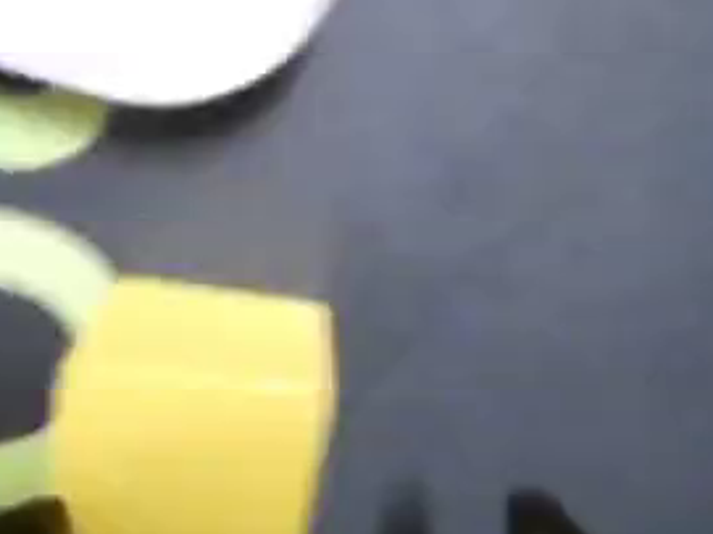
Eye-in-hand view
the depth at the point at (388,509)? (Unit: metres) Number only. 0.131
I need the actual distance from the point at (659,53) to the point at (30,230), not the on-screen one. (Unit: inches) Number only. 3.2
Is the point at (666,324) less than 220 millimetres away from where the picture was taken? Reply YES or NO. YES
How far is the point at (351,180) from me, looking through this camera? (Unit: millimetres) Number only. 115
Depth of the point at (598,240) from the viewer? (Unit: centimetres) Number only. 11.9
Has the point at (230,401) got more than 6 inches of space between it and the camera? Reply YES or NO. NO
